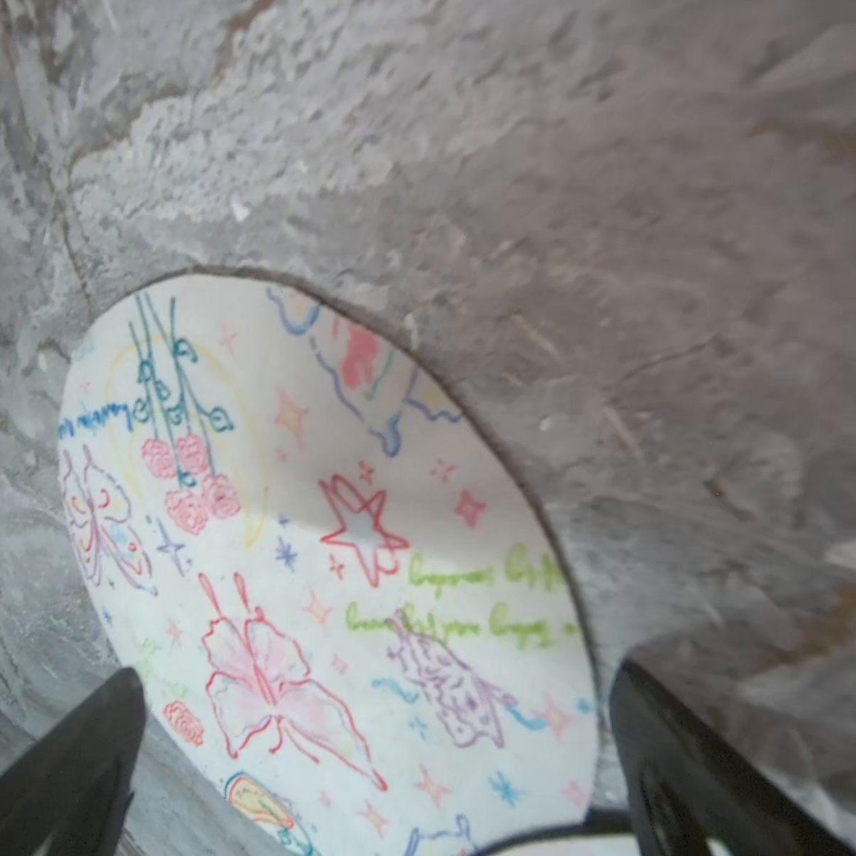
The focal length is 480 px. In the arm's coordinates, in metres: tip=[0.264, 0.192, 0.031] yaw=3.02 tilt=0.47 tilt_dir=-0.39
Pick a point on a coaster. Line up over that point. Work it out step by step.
Coaster: at (331, 595)
Where the gripper would land: (428, 624)
Gap right in the picture ≈ -0.028 m
Gap up in the picture ≈ -0.001 m
Picture right, in the arm's axes = (cos(yaw), sin(yaw)) = (cos(3.02), sin(3.02)) = (-0.993, 0.121)
Picture up, in the arm's axes = (-sin(yaw), cos(yaw)) = (-0.121, -0.993)
Move = gap right * picture right + gap up * picture up = -0.028 * (-0.993, 0.121) + (-0.001) * (-0.121, -0.993) = (0.028, -0.002) m
Goal = tip + move = (0.264, 0.192) + (0.028, -0.002) = (0.292, 0.190) m
Length of the move = sqrt(0.028^2 + (-0.002)^2) = 0.028 m
Already lined up (within 0.02 m)? 0.028 >= 0.02, so no
